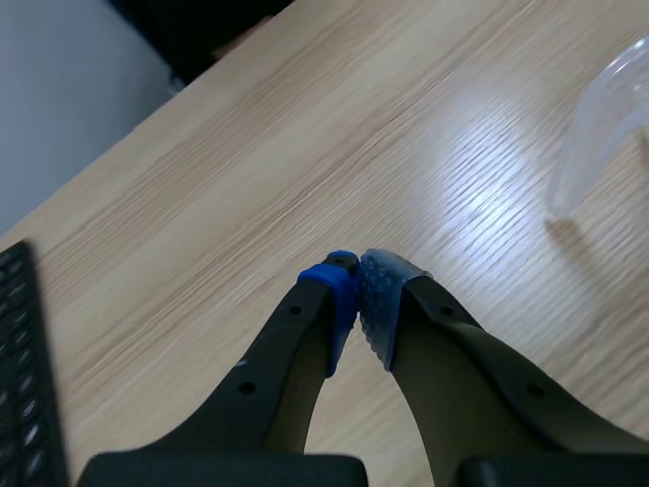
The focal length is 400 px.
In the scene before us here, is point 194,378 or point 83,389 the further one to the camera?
point 83,389

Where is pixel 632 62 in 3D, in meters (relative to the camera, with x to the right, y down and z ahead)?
(0.116, -0.072, 0.150)

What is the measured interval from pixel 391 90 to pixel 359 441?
248 mm

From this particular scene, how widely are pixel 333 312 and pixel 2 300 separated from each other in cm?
35.6

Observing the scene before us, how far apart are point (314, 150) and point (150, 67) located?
1.466ft

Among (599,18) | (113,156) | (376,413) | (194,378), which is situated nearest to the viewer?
(376,413)

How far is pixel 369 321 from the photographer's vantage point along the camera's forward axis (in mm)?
113

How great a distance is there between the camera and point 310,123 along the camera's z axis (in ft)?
1.055

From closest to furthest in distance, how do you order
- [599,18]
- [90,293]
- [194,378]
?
[194,378]
[599,18]
[90,293]

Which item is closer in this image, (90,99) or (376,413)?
(376,413)

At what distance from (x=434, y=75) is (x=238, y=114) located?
6.79 inches

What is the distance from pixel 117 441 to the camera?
24.5 cm

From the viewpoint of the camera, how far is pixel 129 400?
25.6cm

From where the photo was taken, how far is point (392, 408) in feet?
0.658

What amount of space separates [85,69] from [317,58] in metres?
0.389

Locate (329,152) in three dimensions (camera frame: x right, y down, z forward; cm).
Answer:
(0.1, -7.5, 30.0)

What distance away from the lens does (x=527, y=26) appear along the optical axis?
0.290 meters

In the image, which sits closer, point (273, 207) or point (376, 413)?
point (376, 413)

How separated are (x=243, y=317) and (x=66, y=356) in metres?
0.148

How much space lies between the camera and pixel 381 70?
0.322m

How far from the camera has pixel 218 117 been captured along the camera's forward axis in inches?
14.51

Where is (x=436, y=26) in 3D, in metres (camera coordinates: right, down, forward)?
(0.089, -0.185, 0.324)

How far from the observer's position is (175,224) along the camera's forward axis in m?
0.320
